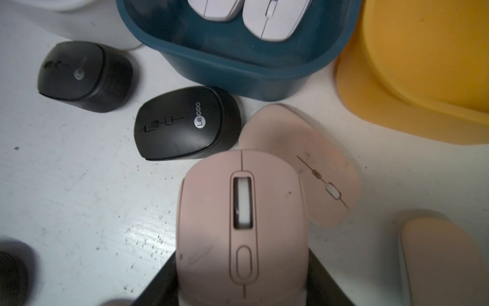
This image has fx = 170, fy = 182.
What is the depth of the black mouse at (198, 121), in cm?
15.4
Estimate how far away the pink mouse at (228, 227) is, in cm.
7.1
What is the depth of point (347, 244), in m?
0.150
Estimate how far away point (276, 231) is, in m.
0.069
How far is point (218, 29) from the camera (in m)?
0.179
